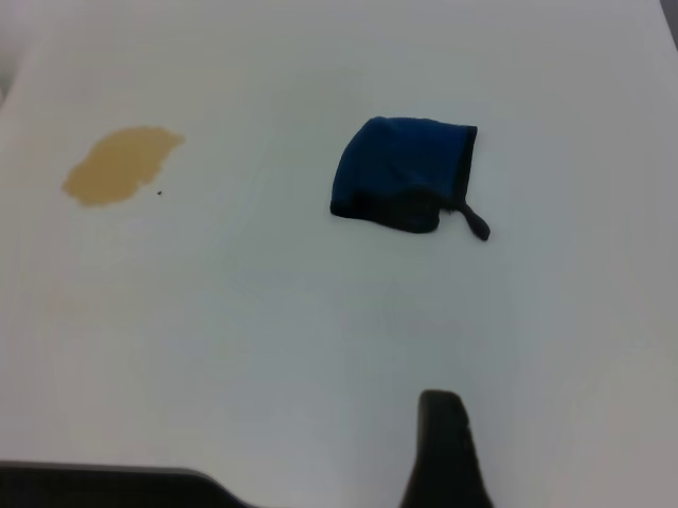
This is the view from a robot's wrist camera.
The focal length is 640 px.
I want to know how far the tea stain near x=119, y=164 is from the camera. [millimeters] About 616 millimeters
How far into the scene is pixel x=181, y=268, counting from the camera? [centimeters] About 55.3 centimeters
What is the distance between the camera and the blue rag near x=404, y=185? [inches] About 23.4 inches
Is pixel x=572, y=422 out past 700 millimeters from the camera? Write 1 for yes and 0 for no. 0
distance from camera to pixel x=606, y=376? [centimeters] About 49.9 centimeters
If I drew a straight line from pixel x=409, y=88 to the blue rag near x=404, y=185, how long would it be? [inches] About 5.3 inches
